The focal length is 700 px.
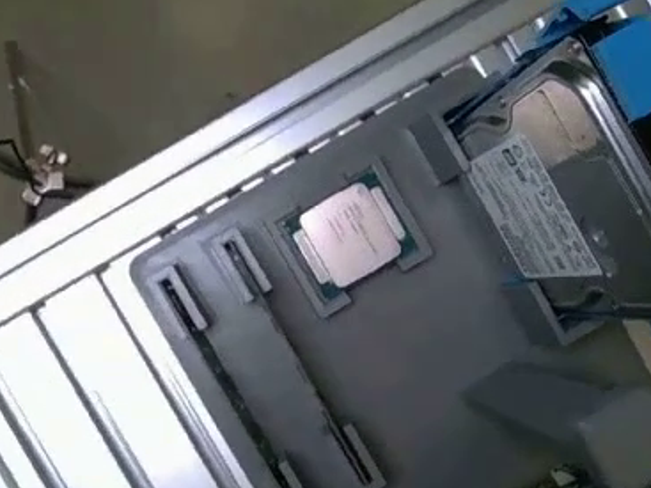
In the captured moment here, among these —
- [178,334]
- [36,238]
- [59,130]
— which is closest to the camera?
[178,334]

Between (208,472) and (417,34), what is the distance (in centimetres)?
25.2

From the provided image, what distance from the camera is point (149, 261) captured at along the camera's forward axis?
34.7 cm

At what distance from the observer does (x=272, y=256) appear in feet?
1.152

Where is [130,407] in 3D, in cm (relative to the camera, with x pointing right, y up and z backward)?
(-10.1, -8.4, -34.8)

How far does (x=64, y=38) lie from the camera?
1.200 metres

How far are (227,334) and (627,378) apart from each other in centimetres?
20.7

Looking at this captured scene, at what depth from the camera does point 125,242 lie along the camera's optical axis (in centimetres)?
35.4

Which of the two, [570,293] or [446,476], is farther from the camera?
[446,476]

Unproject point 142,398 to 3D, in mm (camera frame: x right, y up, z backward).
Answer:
(-94, -80, -349)

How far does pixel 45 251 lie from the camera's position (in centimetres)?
35.0

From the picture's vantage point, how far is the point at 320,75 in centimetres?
37.2

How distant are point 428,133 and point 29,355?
229 mm

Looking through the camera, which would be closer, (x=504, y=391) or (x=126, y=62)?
(x=504, y=391)

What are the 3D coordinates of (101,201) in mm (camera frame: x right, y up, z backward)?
(-115, 22, -354)

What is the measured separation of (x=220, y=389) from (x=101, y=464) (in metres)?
0.075

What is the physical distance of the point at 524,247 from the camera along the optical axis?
12.99 inches

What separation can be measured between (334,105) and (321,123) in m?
0.012

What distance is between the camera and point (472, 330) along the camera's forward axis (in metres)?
0.363

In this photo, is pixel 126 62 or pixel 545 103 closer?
pixel 545 103

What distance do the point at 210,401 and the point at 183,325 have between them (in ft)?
0.161

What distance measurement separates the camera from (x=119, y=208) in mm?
358

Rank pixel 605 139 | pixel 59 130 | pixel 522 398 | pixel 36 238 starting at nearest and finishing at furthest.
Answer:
pixel 605 139
pixel 522 398
pixel 36 238
pixel 59 130
